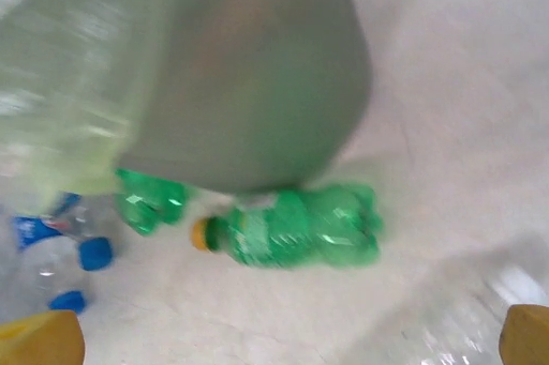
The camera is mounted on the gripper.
Query: Checking: how far is the green bottle @ 290,229 from my camera right now?
(1) 11.8 inches
(2) 20.2 inches
Result: (1) 11.8 inches
Query: Tell me which way, left or right, the TCP should go for the blue cap @ 97,254.
(1) right
(2) left
Result: (2) left
Query: How far must the end effector move forward until its tips are level with the blue cap @ 97,254?
(1) 5.0 inches
(2) 9.8 inches
Result: (2) 9.8 inches
